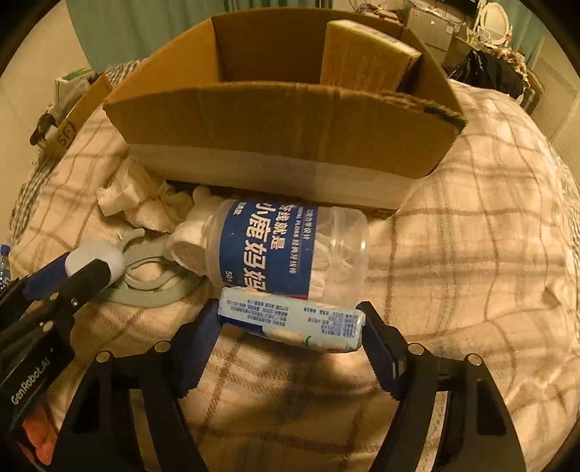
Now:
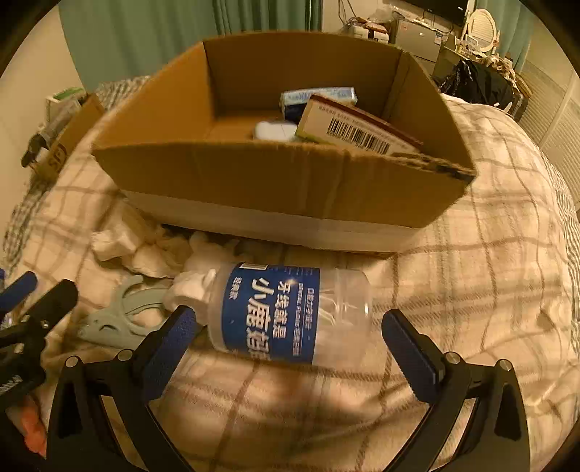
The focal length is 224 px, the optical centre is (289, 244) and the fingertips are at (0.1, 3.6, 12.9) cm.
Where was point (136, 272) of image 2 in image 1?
[139, 226]
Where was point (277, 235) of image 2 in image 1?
[276, 185]
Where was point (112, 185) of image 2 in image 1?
[120, 148]
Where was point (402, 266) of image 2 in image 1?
[401, 226]
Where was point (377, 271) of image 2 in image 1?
[376, 230]
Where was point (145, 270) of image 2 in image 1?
[148, 223]
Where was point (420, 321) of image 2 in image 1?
[419, 280]
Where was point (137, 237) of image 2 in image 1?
[141, 191]
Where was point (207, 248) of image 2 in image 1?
[209, 199]
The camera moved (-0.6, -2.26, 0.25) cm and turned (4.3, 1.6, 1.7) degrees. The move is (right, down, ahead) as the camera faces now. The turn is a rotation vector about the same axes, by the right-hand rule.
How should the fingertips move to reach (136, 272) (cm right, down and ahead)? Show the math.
In image 1: (139, 226)
Lens distortion: too large to triangulate
Depth ≈ 15.9 cm
Right of the camera ≈ -13.2 cm
Down from the camera ≈ 2.4 cm
Offset = (right, down, depth) - fingertips = (-13.2, 2.4, 15.9) - (0.1, 3.6, 12.9) = (-13.3, -1.2, 3.0) cm
Between the fingers? no
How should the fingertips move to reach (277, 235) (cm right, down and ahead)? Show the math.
In image 1: (276, 185)
Lens distortion: small
Corrected for the turn = (276, 185) rotated by (-4.3, -1.6, -1.7) degrees = (269, 203)
Parallax in y = 203 - 235 = -32 px
Pixels from centre = 203 - 244 = -41 px
Depth = (focal length · move down - pixels from centre · move ahead) / parallax = (224 · (-2.26) - (-41) · 0.25) / (-32) = (-506.24 - (-10.25)) / (-32) = -495.99 / (-32) = 15.5 cm
Right of the camera = (x - centre x) · depth / focal length = (277 - 289) · 15.5 / 224 = -0.8 cm
Down from the camera = (y - centre y) · depth / focal length = (235 - 244) · 15.5 / 224 = -0.6 cm
Offset = (right, down, depth) - fingertips = (-0.8, -0.6, 15.5) - (0.1, 3.6, 12.9) = (-0.9, -4.2, 2.6) cm
Between the fingers? no
